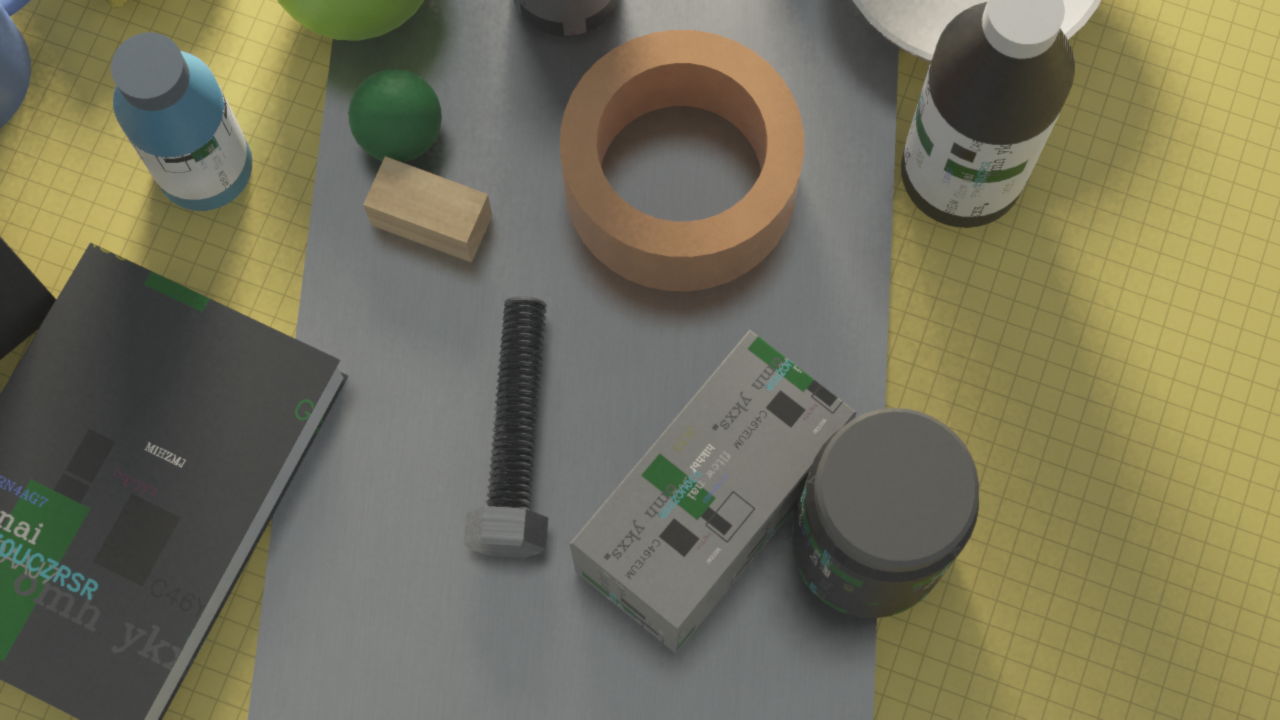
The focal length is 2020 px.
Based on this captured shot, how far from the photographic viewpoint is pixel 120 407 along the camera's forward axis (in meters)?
0.887

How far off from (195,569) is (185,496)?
0.107ft

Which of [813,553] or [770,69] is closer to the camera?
[813,553]

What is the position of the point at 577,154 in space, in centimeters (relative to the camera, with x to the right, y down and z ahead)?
(-2.8, -9.1, 89.6)

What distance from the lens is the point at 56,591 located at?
2.835 feet

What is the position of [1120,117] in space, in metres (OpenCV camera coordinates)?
(0.226, -0.114, 0.953)

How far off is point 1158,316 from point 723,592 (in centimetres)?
23.9

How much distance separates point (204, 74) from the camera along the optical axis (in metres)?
0.870

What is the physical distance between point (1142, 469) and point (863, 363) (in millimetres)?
133

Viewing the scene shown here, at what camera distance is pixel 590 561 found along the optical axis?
83.0 cm

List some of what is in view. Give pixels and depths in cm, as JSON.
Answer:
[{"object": "box", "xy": [709, 491], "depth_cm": 83.5}, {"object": "ball", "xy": [395, 115], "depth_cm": 90.9}]

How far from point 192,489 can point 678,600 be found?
22.0cm

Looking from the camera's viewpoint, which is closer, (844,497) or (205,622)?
(844,497)

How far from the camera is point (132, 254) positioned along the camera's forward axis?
936 mm

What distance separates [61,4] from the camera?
973mm

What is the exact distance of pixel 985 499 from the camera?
901 millimetres

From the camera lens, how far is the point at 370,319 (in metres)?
0.925
